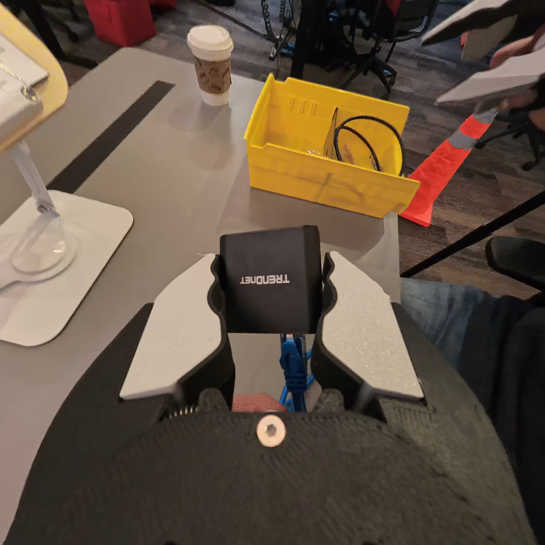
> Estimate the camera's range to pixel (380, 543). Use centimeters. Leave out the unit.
3.6
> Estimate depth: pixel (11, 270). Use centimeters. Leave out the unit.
30.8
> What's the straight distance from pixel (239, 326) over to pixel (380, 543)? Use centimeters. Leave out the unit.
8.7
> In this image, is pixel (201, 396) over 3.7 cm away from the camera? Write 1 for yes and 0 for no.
1
